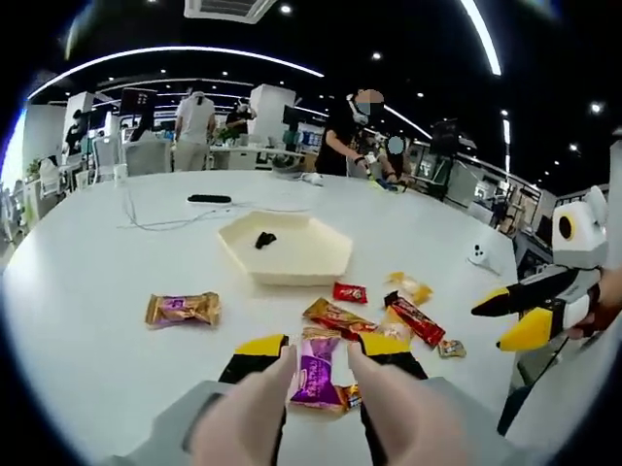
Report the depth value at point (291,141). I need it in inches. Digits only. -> 141.2
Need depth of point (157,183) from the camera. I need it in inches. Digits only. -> 22.4
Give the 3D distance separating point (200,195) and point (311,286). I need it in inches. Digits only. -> 15.8
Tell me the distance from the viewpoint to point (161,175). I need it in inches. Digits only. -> 27.0
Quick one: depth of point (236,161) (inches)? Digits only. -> 95.8
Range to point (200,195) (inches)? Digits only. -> 18.4
